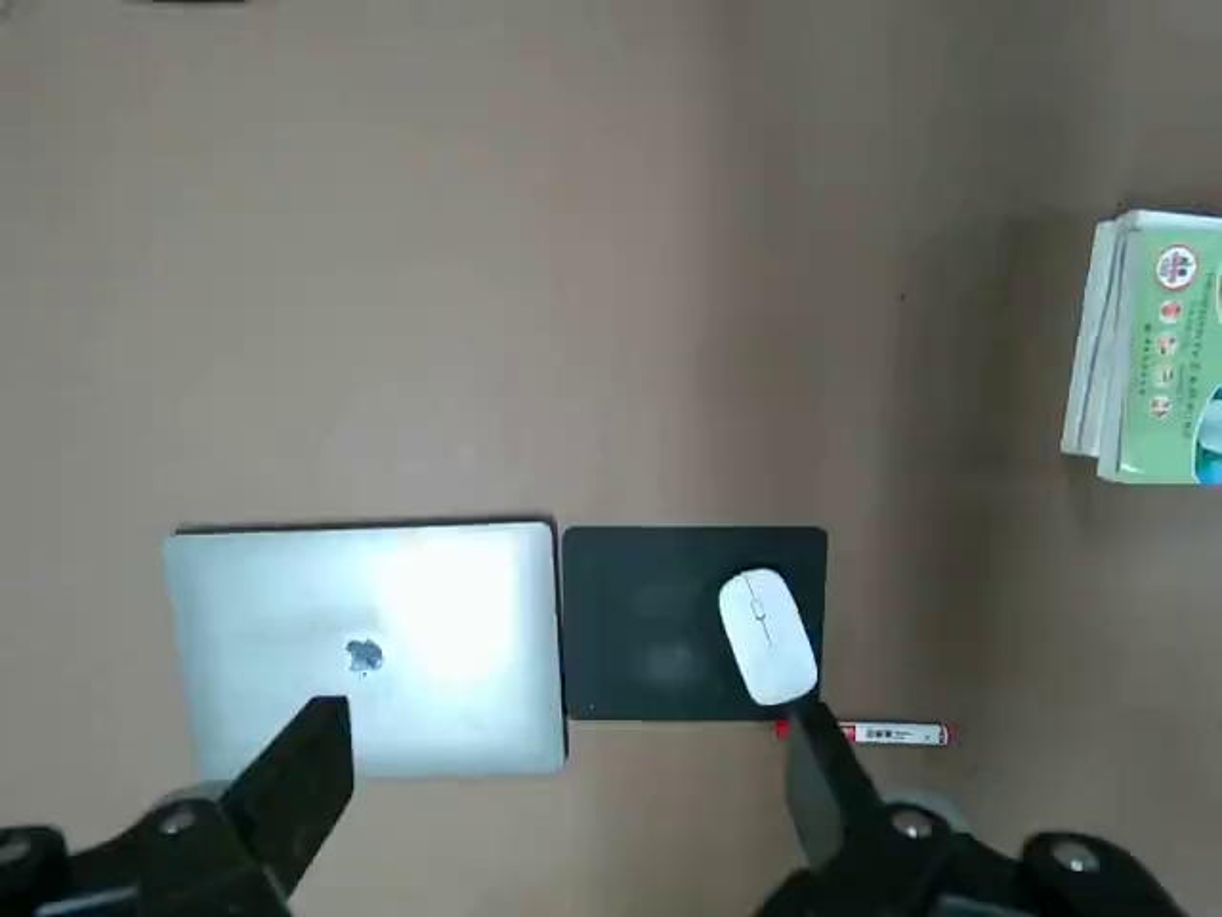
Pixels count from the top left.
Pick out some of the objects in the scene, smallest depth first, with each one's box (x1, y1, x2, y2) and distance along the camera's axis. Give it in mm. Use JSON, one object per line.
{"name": "white computer mouse", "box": [718, 569, 817, 705], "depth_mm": 568}
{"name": "silver laptop", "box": [164, 522, 565, 779], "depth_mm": 588}
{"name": "black mouse pad", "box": [561, 527, 827, 720], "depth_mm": 593}
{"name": "red and white marker", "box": [773, 720, 957, 747], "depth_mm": 609}

